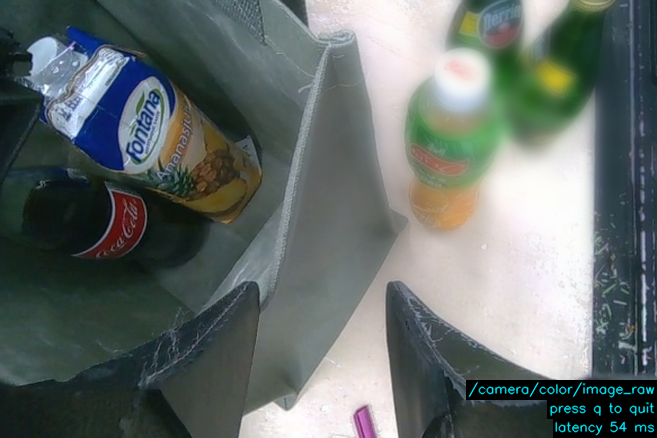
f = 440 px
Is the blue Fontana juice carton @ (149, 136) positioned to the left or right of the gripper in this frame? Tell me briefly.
Should be left.
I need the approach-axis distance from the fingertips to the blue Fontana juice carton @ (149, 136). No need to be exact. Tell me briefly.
Still 162 mm.
